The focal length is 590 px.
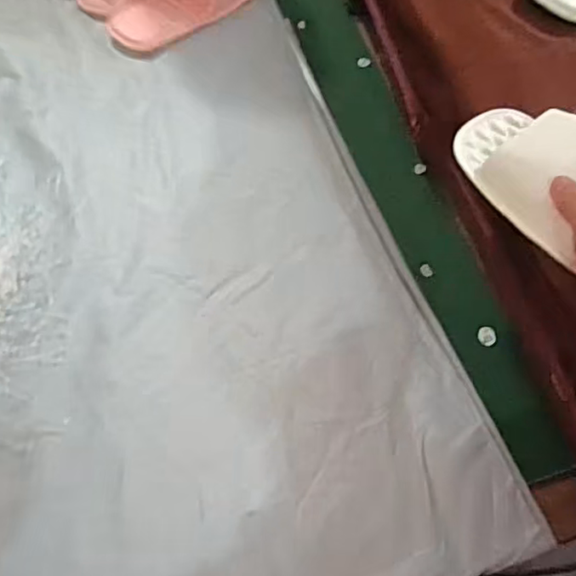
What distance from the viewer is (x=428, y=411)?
1.635ft

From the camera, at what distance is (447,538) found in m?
0.450

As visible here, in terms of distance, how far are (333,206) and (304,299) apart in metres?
0.112

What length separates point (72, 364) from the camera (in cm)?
52.8

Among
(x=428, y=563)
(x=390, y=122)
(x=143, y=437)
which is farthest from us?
(x=390, y=122)

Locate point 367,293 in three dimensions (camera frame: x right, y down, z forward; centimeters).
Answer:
(7.7, 0.6, 56.1)

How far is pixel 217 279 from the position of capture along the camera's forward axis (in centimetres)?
57.2

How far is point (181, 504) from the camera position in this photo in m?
0.463

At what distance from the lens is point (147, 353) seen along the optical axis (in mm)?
529

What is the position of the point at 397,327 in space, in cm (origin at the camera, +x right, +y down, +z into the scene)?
(10.2, 3.7, 54.1)

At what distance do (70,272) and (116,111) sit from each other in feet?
0.711

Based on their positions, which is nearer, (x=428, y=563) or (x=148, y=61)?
(x=428, y=563)

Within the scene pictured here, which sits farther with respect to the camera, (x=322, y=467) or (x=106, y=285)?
(x=106, y=285)

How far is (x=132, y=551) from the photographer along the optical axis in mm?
447

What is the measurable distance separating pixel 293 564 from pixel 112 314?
27.1 cm

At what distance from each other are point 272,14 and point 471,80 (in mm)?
298

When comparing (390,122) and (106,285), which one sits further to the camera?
(390,122)

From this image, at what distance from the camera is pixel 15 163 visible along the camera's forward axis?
641mm

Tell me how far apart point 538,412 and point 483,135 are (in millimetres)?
247

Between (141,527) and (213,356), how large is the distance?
0.489 ft

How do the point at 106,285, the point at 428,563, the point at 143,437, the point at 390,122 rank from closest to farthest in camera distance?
the point at 428,563
the point at 143,437
the point at 106,285
the point at 390,122

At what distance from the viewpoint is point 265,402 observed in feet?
1.652

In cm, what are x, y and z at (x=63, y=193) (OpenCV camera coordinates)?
(-22.4, -9.3, 62.0)
